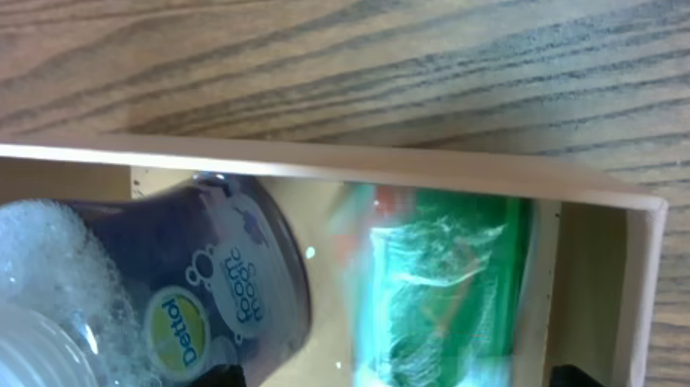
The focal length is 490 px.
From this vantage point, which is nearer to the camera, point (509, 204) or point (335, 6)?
point (509, 204)

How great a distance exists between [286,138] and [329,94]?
2.5 centimetres

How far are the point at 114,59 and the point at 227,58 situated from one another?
5.3 cm

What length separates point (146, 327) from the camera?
0.12m

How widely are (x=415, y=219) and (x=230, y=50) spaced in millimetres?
107

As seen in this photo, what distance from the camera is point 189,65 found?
0.21 metres

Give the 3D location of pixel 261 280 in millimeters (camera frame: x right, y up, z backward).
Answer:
(-28, -30, -168)

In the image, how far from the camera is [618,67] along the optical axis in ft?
0.54

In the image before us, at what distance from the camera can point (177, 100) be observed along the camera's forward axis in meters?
0.21

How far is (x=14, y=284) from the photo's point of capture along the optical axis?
11.2cm

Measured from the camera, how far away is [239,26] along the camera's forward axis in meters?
0.20

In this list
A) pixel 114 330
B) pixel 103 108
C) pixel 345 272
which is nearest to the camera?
pixel 114 330

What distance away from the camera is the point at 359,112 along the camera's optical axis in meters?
0.19

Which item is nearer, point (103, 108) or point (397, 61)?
point (397, 61)

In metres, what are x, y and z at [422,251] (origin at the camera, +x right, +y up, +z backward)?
(0.025, -0.019, -0.156)

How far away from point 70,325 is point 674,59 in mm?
191

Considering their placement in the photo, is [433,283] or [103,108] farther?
[103,108]

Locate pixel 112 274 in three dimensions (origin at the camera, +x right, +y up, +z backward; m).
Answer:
(-0.052, -0.019, -0.115)

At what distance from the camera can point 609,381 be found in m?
0.09

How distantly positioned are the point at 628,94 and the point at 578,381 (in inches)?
4.90

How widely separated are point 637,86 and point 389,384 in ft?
0.44

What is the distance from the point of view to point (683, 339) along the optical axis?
0.548ft

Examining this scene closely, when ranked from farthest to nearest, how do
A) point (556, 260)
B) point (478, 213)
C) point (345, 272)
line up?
point (345, 272) > point (556, 260) > point (478, 213)
